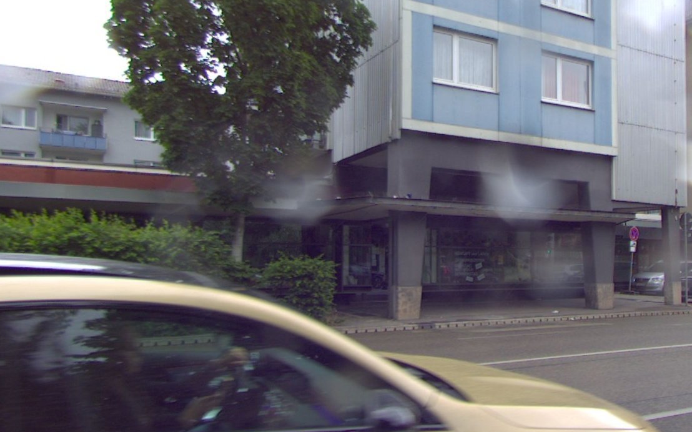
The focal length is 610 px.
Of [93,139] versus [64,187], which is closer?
[64,187]

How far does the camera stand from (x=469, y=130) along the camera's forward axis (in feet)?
53.7

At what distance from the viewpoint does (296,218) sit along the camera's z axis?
1971cm

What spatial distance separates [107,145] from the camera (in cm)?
4457

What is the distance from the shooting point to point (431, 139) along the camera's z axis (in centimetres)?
1615

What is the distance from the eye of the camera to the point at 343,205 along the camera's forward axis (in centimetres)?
1678

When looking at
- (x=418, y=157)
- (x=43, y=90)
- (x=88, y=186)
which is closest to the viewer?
(x=88, y=186)

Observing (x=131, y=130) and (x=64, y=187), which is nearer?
(x=64, y=187)

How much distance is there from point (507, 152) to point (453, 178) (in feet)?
14.4

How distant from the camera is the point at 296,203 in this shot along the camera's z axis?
1658 centimetres

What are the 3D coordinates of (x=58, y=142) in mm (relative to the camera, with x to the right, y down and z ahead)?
(-18678, -4573, 43271)

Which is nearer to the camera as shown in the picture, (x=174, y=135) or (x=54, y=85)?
(x=174, y=135)

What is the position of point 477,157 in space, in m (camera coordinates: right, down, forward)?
(3.64, -1.56, 16.74)

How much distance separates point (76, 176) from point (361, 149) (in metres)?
7.46

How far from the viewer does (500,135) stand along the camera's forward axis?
664 inches

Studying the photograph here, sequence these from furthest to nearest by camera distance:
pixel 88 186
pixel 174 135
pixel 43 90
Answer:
pixel 43 90 → pixel 88 186 → pixel 174 135

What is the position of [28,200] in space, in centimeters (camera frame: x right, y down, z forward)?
(-740, -33, 1555)

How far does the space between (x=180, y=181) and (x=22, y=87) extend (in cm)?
3043

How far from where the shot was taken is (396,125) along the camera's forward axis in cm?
1573

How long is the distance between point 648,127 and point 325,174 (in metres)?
10.8

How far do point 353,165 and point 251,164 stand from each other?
253 inches

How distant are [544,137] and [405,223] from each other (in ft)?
16.9

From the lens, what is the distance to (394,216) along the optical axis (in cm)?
1569
